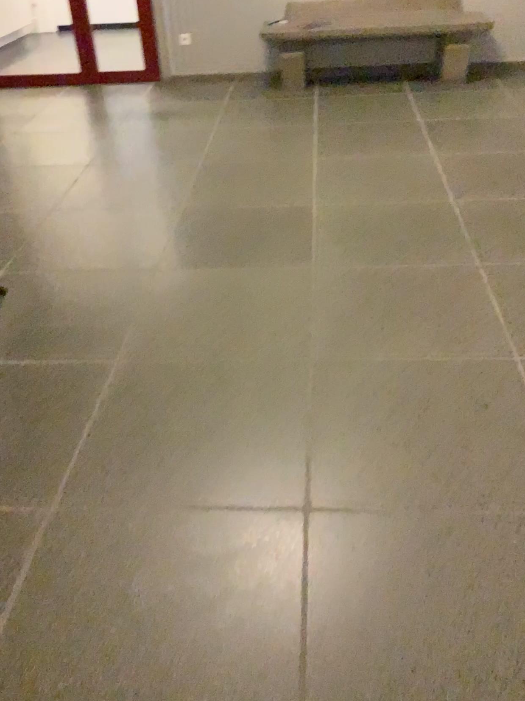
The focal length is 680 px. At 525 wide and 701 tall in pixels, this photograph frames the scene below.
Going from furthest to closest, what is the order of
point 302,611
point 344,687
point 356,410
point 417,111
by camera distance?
point 417,111 → point 356,410 → point 302,611 → point 344,687

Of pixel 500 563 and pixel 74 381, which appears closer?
pixel 500 563

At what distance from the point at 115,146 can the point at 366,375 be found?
290cm

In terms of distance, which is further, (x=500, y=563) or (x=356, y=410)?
(x=356, y=410)

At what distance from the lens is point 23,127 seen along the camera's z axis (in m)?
4.88

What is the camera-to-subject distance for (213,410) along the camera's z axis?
215 cm

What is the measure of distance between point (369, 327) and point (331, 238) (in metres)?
0.77

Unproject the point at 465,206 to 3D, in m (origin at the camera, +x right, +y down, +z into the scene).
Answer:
(1.00, -0.71, 3.33)

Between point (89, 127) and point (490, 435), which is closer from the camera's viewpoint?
point (490, 435)

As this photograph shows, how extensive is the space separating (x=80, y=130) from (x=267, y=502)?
12.3 ft

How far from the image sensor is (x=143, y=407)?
7.17 feet

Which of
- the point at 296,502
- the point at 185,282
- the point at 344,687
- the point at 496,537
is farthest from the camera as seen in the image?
the point at 185,282

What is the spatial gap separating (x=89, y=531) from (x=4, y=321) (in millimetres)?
1236

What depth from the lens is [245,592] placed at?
1597mm

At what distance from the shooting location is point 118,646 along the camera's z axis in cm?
151

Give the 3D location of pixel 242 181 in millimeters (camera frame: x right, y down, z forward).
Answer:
(-112, -946, 3774)

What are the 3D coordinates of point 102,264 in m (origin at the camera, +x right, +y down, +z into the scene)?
(-0.71, -0.39, 3.03)

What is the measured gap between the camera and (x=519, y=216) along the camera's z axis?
3167mm

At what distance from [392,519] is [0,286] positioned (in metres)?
2.02

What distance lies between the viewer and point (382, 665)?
4.69 ft

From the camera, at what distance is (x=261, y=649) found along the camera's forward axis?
1.47 meters

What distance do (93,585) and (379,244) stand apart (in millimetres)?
1973

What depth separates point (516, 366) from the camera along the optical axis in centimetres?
224
